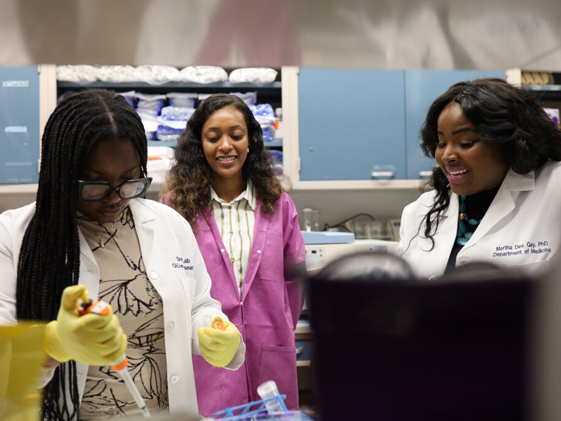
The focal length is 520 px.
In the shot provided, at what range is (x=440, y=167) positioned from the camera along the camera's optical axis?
4.86ft

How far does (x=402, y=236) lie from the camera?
1499mm

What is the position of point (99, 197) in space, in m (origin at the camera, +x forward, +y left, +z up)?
(1.01, 0.35, 0.03)

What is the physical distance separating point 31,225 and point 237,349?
1.65 feet

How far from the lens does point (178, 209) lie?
1932 mm

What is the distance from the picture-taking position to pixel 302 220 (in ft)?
10.9

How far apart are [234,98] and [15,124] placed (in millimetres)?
1458

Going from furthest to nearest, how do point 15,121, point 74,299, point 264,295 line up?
point 15,121
point 264,295
point 74,299

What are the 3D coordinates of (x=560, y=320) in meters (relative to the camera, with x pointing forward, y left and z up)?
(0.35, -0.19, -0.08)

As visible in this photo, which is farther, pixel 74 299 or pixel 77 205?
pixel 77 205

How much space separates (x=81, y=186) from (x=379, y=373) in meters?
0.77

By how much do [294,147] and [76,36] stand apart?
8.52 ft

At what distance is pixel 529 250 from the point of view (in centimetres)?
123

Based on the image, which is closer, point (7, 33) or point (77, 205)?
point (7, 33)

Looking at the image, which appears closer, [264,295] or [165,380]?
[165,380]

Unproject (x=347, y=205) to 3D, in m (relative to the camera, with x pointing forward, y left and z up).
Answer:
(3.41, -0.44, 0.03)

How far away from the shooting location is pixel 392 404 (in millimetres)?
394

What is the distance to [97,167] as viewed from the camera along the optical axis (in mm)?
1032

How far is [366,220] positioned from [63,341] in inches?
114

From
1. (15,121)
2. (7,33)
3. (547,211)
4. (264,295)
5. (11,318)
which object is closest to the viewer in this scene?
(7,33)

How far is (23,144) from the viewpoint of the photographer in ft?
9.32

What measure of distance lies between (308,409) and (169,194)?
1.61 m

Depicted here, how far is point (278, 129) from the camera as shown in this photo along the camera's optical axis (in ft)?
9.96
